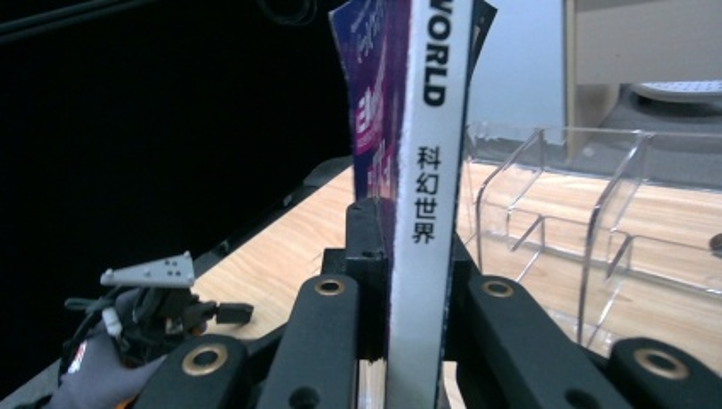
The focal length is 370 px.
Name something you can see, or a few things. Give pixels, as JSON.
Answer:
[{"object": "clear acrylic rack", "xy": [588, 230]}]

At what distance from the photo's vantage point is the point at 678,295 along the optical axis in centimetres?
31.4

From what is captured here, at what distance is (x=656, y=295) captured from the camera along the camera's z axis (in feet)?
1.051

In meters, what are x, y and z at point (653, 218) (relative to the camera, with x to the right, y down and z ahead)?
(0.311, 0.016, 0.390)

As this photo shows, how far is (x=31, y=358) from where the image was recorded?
124.9 cm

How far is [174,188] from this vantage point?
4.716ft

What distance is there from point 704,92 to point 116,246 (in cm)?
233.6

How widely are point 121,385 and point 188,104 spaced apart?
1.264m

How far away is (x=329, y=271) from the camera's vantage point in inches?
3.35

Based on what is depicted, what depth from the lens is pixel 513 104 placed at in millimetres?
1577

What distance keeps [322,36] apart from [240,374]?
1.754 m

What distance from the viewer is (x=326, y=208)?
61.7cm

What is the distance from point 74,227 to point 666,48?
198.4 centimetres

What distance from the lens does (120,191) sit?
4.253 ft

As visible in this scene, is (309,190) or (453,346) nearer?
(453,346)

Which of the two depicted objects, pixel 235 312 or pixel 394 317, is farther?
pixel 235 312

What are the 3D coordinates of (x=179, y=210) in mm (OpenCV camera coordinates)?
(-725, 25, 1482)

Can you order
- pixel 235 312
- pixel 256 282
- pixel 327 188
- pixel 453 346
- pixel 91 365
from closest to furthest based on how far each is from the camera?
1. pixel 453 346
2. pixel 91 365
3. pixel 235 312
4. pixel 256 282
5. pixel 327 188
